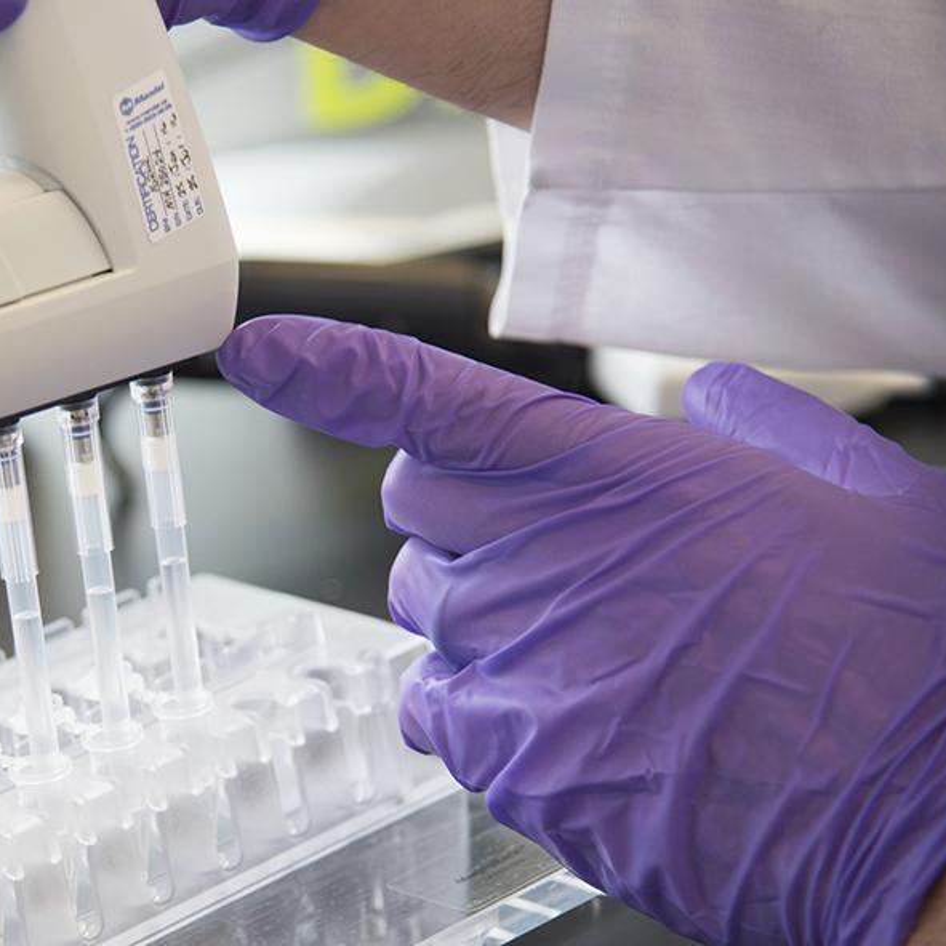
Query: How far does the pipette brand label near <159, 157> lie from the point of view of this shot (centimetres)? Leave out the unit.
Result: 62.7
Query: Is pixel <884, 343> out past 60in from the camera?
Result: No.
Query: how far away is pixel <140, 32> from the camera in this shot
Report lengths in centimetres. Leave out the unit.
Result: 62.6
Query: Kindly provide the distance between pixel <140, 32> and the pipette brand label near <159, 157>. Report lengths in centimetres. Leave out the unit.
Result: 2.7
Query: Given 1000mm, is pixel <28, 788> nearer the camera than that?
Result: Yes.
